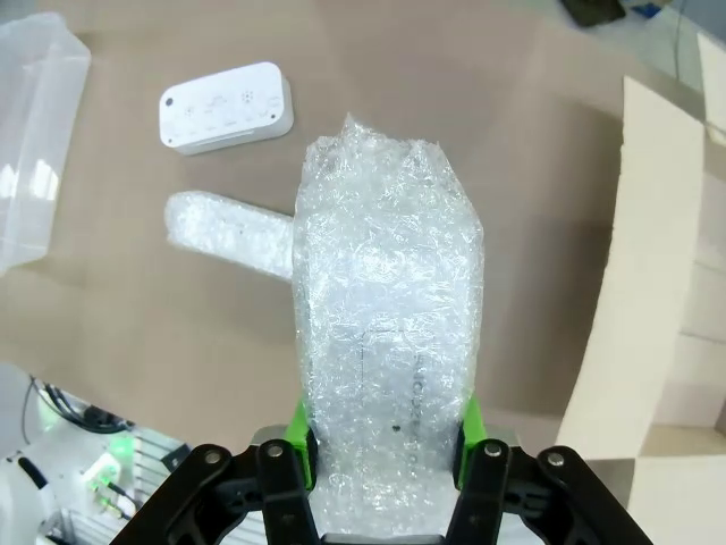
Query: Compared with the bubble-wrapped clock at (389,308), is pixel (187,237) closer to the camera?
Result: no
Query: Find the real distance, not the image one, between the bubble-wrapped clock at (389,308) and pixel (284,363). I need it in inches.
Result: roughly 13.8 in
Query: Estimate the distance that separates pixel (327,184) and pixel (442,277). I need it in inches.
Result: roughly 1.5 in
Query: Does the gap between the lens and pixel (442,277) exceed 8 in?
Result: no
